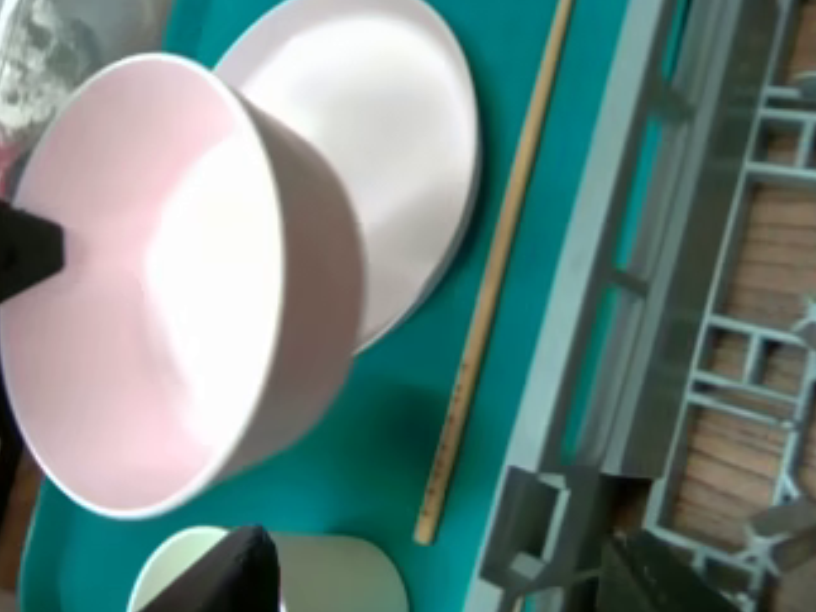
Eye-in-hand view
What's the along-axis gap between the gripper tips and the white cup near (x=347, y=610)?
A. 0.070 m B. 0.137 m
Answer: B.
Up or down, and how much, to bring the fingers in line with the white cup near (x=347, y=610) in the wrist camera picture?
A. up by 0.155 m B. down by 0.155 m
Answer: B.
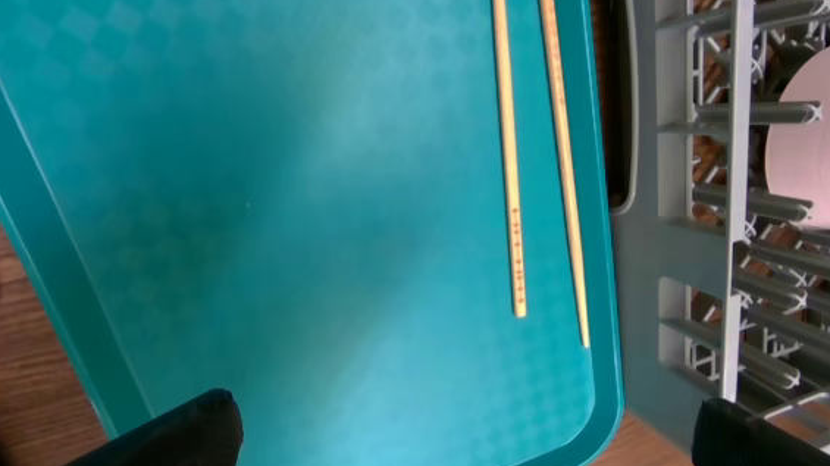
What's the along-axis gap between the gripper tips and the stick near (x=501, y=30)?
A. 0.138 m B. 0.220 m
Answer: B.
Up or down, and how much, to bring the fingers in line with the stick near (x=501, y=30) in the wrist camera picture?
A. up by 0.064 m B. down by 0.064 m
Answer: A.
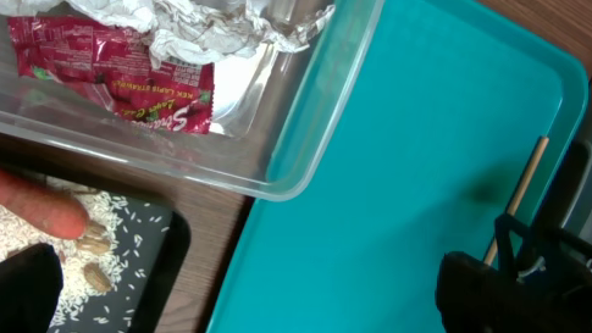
What's the along-axis gap between the gripper tips and the stick?
A. 0.461 m B. 0.279 m C. 0.168 m D. 0.102 m
Answer: B.
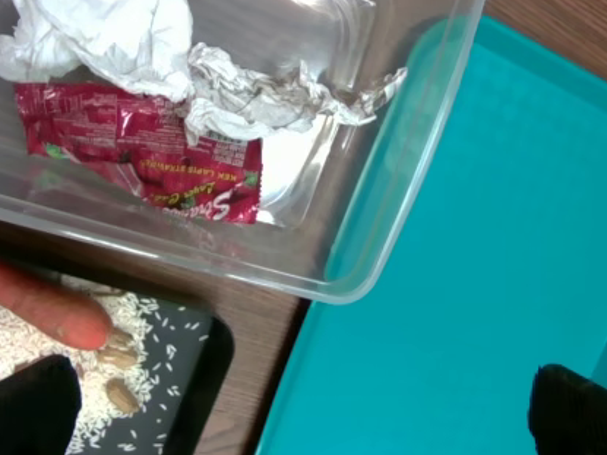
What's the along-axis gap between the gripper tips and the carrot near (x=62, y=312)?
A. 0.145 m B. 0.099 m C. 0.067 m D. 0.046 m
Answer: A.
